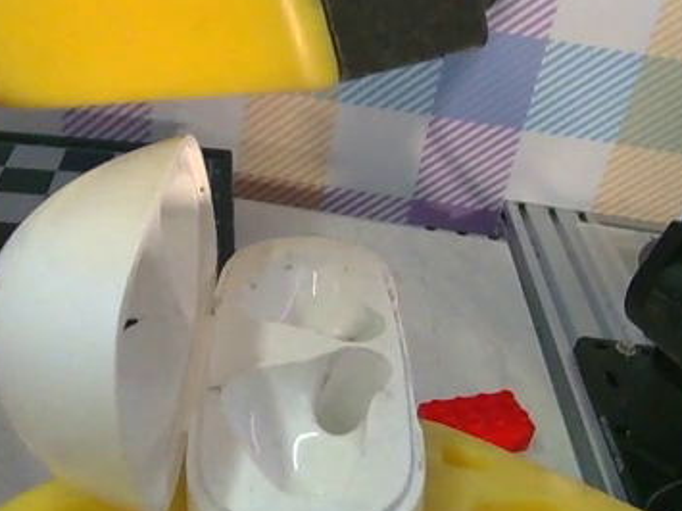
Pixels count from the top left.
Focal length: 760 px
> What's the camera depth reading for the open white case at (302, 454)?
Approximately 63 mm
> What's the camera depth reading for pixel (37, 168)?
Approximately 574 mm
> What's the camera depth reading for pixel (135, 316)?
Approximately 65 mm
